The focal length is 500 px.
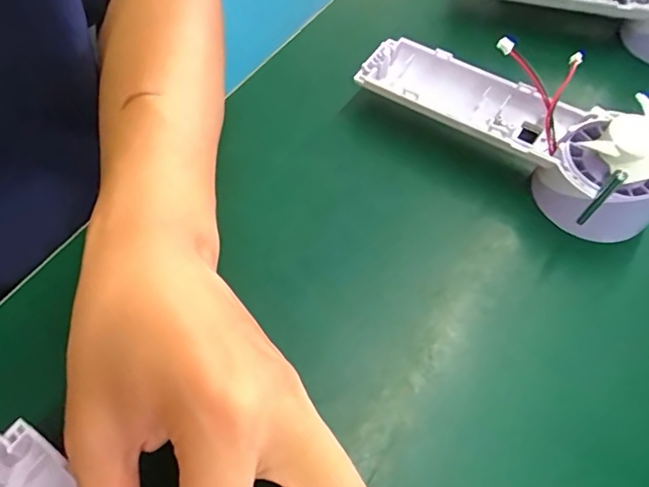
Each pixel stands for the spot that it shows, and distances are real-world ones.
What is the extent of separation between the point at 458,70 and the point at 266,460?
0.24 meters

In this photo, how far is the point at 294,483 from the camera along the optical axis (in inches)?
5.92

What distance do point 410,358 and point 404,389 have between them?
0.58 inches

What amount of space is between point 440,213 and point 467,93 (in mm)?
71

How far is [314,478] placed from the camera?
0.491 feet

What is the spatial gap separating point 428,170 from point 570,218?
0.08m

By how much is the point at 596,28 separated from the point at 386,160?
191mm

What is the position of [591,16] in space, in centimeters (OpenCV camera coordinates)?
(18.0, -15.3, 35.7)

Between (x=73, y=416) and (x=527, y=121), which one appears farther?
(x=527, y=121)

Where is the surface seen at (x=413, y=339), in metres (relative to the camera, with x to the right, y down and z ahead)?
(0.042, 0.046, 0.241)

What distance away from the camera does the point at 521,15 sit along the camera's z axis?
15.22 inches

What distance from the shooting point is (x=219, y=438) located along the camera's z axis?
0.14 m

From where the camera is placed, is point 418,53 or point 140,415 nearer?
point 140,415

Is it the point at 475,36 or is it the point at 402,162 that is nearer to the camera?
the point at 402,162

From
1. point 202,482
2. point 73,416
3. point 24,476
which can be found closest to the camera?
point 202,482

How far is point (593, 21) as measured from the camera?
0.36m

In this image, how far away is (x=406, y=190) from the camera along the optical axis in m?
0.31

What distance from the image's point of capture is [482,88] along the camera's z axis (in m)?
0.29

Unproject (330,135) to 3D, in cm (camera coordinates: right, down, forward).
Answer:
(0.3, -6.9, 32.5)

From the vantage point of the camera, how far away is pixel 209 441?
0.451ft

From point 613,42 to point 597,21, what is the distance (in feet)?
0.06

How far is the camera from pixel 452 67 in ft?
0.99

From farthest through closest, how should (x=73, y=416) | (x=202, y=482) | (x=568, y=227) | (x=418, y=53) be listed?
1. (x=418, y=53)
2. (x=568, y=227)
3. (x=73, y=416)
4. (x=202, y=482)
